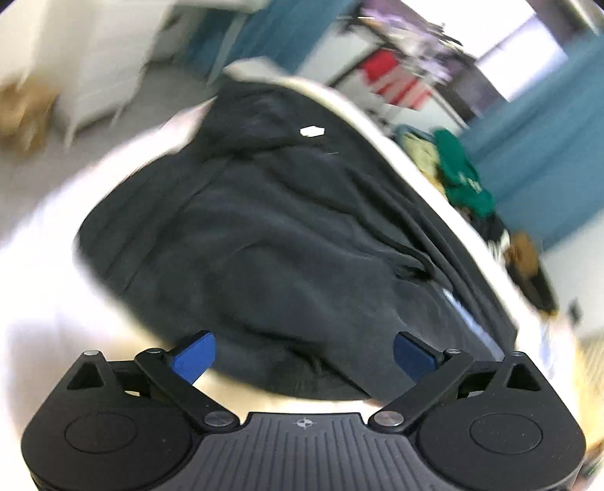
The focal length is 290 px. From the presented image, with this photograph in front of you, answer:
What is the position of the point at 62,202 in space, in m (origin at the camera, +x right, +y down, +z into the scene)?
(-0.206, -0.042, 0.186)

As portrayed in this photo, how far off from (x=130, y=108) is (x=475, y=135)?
2.01 meters

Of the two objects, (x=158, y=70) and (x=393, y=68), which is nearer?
(x=393, y=68)

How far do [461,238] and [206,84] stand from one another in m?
1.91

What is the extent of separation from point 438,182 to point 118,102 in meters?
1.73

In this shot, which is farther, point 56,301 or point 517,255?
point 517,255

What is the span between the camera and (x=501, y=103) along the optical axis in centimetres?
135.5

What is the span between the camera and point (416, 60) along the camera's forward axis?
1.06 meters

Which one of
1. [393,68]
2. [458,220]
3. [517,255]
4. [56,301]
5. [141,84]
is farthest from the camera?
[517,255]

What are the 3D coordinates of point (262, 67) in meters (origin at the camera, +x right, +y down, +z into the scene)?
(-0.203, -0.908, 1.275)

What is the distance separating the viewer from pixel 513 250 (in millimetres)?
1662

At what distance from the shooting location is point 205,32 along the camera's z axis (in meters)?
1.55

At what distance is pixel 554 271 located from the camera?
1692 mm

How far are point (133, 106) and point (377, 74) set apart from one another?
4.184 feet

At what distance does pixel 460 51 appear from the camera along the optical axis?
0.89 metres

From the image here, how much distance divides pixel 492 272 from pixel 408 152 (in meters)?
1.00

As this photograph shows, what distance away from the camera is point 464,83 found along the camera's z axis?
1548 millimetres

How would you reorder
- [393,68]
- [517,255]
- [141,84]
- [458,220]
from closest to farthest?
[458,220], [393,68], [141,84], [517,255]

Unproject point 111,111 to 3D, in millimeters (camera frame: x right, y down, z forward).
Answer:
(-915, -661, 1076)

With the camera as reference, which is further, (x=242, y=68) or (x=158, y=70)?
(x=158, y=70)

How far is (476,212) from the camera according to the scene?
55.63 inches

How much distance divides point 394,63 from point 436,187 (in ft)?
2.36

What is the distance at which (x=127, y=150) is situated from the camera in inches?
10.36
